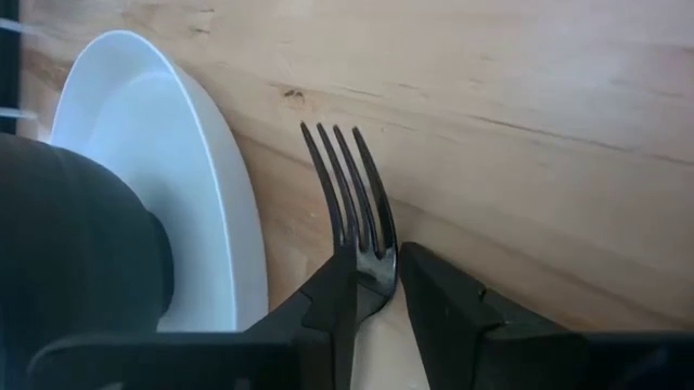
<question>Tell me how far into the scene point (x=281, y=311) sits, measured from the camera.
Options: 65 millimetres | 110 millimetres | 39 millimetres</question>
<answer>65 millimetres</answer>
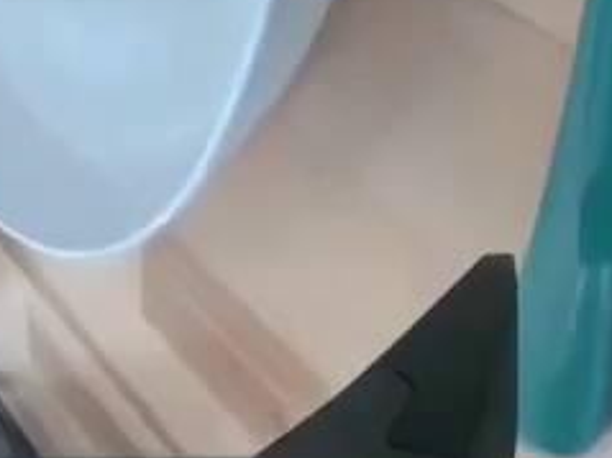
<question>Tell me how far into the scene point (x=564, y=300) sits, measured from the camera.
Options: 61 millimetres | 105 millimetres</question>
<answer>105 millimetres</answer>
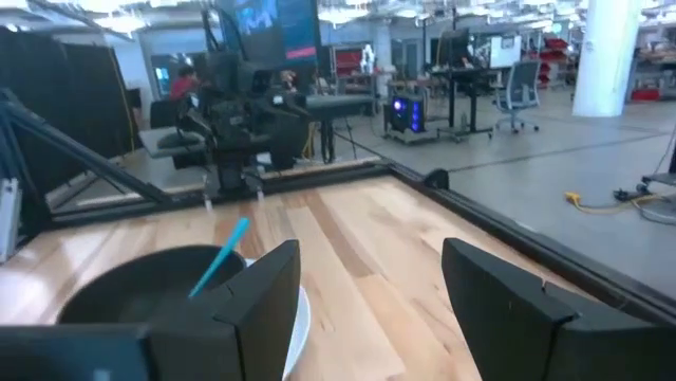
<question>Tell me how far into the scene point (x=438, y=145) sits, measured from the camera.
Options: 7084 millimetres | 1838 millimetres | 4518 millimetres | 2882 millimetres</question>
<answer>4518 millimetres</answer>
